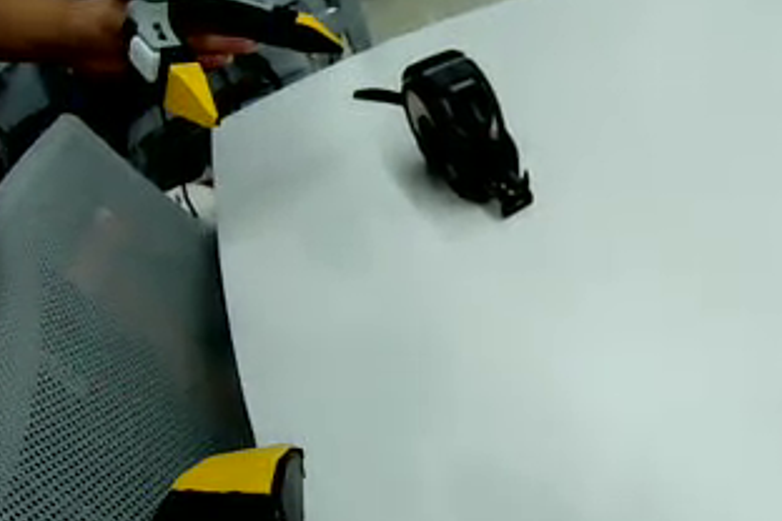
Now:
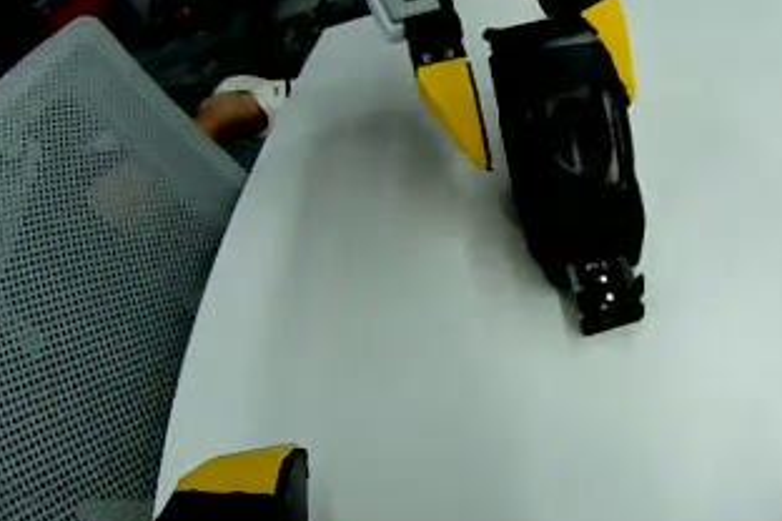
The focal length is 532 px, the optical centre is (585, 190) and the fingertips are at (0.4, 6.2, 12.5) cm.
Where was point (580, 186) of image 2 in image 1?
[473, 144]
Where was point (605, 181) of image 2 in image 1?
[489, 137]
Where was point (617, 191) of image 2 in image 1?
[499, 142]
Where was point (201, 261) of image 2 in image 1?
[201, 304]
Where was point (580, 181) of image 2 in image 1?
[471, 141]
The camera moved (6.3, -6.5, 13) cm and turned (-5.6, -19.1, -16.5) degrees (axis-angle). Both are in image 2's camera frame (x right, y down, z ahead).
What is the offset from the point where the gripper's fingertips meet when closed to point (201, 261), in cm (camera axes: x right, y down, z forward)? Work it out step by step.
In image 1: (201, 304)
Lens distortion: significant, but it mostly cancels in the depth
Corrected for the turn = (201, 304) rotated by (5.6, 19.1, 16.5) degrees = (419, 165)
Parallax in x = 419 - 201 = 218 px
Pixels from centre = 419 - 585 = -166 px
Depth = (focal length × move right - pixels from centre × move ahead) / parallax = (532 × 6.3 - (-166) × 13) / 218 = (3351.6 - (-2158)) / 218 = 5509.6 / 218 = 25.3 cm
Right of the camera ≈ -22.7 cm
Down from the camera ≈ 4.2 cm
Offset = (right, down, depth) - fingertips = (-22.7, 4.2, 25.3) - (0.4, 6.2, 12.5) = (-23.1, -2.0, 12.8) cm
If I closed now, would that point be between the fingertips? no
